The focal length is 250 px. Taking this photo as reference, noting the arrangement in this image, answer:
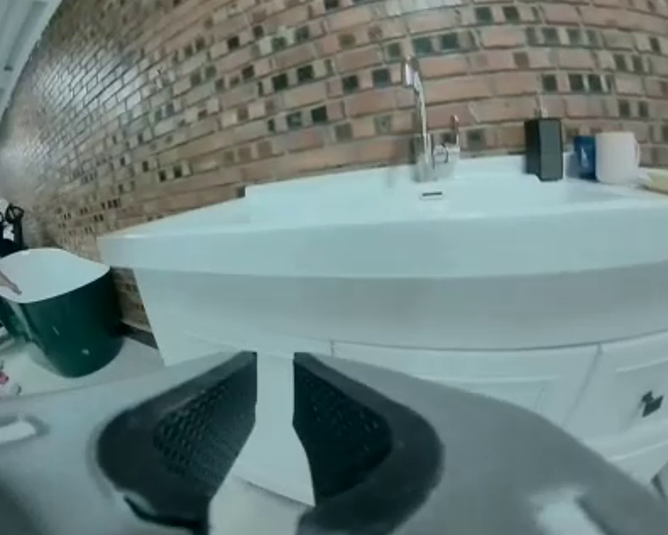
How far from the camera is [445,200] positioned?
1.675 ft

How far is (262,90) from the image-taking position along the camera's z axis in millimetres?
610

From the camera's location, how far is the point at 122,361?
1114mm

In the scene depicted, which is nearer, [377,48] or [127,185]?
[377,48]

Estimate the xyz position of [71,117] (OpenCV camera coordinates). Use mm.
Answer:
(-1488, -829, 814)

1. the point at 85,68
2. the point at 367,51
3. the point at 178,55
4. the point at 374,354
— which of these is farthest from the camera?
the point at 85,68

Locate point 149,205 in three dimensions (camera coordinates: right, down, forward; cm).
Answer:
(-78.4, -24.8, 88.4)

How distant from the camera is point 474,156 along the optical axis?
57.8cm

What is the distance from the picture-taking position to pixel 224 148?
0.710 metres

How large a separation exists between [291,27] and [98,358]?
68.86 inches

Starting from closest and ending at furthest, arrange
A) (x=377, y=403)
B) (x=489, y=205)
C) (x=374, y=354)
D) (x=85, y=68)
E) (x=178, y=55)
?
(x=377, y=403) < (x=374, y=354) < (x=489, y=205) < (x=178, y=55) < (x=85, y=68)

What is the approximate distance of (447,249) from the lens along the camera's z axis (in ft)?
0.600

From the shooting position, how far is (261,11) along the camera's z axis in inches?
19.74

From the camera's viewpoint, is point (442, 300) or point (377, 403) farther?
point (442, 300)

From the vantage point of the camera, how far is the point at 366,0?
0.458m

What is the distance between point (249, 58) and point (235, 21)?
15.0 cm

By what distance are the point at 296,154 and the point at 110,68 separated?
1.063 meters

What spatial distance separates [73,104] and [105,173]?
0.566 metres

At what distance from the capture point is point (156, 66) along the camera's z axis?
62.5 cm

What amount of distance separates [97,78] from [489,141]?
5.422 feet

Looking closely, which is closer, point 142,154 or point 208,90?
point 208,90

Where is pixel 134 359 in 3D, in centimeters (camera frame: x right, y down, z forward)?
(-107.6, 57.0, 114.4)

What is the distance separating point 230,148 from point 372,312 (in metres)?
0.709
